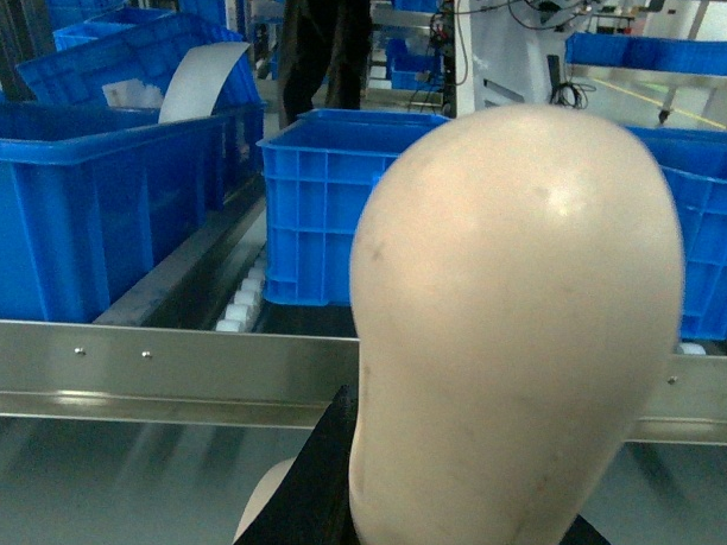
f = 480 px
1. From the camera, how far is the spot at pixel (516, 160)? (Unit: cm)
About 6.3 centimeters
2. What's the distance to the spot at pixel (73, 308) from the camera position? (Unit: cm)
About 42.3 centimeters
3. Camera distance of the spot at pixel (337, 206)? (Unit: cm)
About 48.8 centimeters
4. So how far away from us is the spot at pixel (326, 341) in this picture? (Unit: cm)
About 41.9 centimeters
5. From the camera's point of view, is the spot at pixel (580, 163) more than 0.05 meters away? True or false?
True
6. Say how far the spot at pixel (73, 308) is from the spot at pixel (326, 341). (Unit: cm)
About 22.7 centimeters
